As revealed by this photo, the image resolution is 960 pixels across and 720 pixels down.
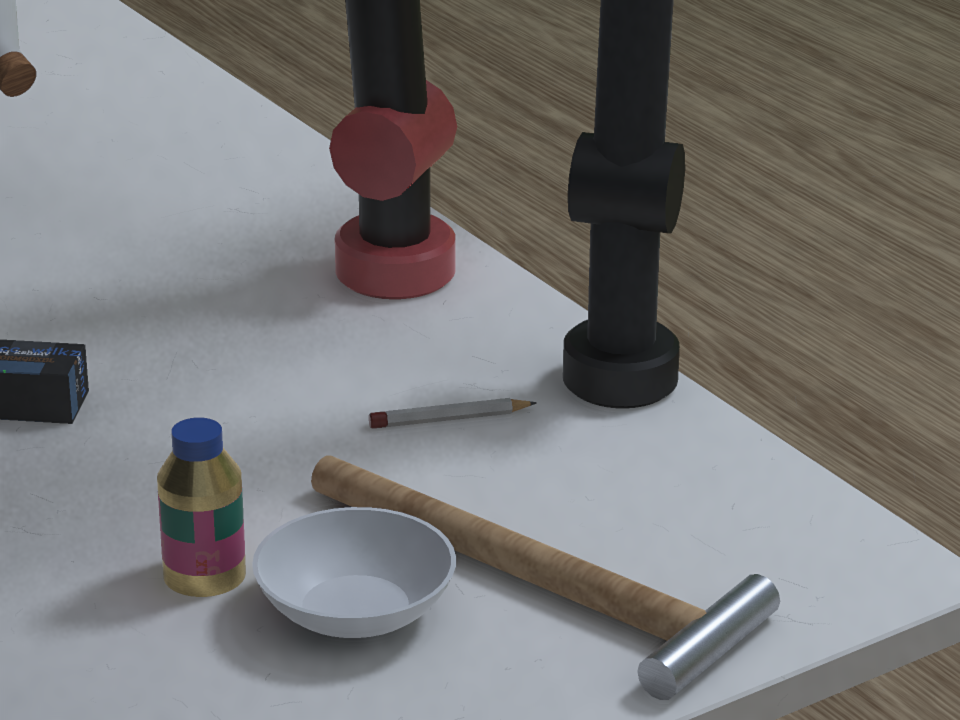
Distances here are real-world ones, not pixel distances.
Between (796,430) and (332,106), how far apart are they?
45.48 inches

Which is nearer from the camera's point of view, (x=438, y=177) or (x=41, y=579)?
(x=41, y=579)

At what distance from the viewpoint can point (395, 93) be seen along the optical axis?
1849 millimetres

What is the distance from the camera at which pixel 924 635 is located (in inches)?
61.03

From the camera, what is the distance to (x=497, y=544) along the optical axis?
157.5 centimetres

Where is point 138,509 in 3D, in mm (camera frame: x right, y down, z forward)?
(-218, 95, 1650)

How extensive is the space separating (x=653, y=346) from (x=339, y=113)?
2218 mm

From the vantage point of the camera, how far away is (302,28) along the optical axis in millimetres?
4245

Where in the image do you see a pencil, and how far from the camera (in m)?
(446,412), 1.745 m

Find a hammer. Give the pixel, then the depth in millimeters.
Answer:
(575, 578), 1543 millimeters

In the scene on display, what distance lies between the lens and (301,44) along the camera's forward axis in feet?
13.723

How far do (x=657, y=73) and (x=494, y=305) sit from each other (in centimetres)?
28.7

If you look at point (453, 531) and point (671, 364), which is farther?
point (671, 364)

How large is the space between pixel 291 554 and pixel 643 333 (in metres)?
0.325

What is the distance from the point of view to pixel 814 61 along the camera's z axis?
4.127 meters

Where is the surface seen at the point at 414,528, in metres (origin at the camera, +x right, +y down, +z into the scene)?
(-0.040, 0.102, 1.574)

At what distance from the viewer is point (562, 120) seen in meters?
3.914

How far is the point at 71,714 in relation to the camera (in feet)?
4.782

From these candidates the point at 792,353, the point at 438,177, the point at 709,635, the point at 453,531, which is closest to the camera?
the point at 709,635
